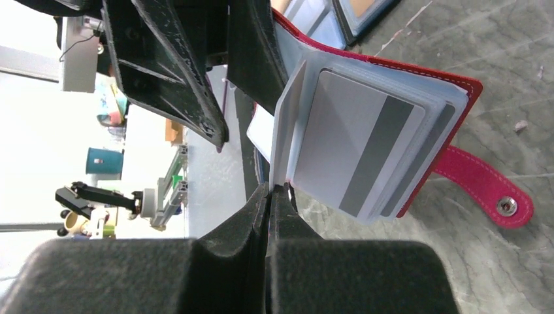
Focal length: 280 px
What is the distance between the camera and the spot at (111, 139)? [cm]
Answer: It's about 273.2 centimeters away.
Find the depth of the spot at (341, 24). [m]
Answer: It's about 0.286 meters away.
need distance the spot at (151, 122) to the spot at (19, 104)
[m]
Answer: Estimated: 1.097 meters.
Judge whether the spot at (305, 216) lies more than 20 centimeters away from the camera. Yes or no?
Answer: yes
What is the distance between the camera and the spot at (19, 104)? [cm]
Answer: About 250.0 centimeters from the camera.
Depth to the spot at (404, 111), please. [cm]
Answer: About 12.7 centimeters from the camera.
